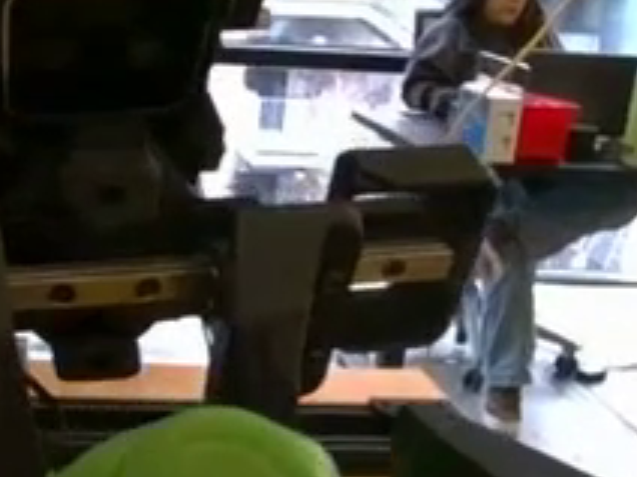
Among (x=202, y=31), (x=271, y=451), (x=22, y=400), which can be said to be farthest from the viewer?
(x=202, y=31)

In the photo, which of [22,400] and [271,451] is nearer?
[271,451]

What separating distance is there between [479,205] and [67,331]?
0.104m

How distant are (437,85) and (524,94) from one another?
0.408 meters

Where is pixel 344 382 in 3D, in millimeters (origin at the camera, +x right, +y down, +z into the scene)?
(17, 113, 783)

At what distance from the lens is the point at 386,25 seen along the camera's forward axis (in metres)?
3.639

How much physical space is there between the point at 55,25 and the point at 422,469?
5.17 inches

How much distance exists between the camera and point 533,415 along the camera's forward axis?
295.3cm

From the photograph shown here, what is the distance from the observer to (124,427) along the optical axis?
0.660 metres

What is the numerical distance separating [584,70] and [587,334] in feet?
4.391

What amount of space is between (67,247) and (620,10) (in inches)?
152.39

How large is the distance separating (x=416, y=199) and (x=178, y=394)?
20.18 inches

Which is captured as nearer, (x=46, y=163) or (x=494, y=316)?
(x=46, y=163)

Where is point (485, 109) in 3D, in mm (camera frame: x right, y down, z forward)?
(352, -286, 2306)

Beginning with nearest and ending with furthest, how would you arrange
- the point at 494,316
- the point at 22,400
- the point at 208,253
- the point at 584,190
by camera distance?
the point at 22,400 < the point at 208,253 < the point at 584,190 < the point at 494,316

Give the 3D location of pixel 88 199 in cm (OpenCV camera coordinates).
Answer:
(-5.3, -0.9, 22.2)

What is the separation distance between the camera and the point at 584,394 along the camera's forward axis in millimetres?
3159

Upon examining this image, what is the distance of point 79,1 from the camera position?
192 mm

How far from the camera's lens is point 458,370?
308.1 centimetres

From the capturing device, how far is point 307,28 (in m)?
3.606

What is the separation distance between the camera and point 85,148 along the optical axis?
8.74 inches

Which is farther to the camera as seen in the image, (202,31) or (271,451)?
(202,31)

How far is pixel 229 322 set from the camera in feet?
0.671
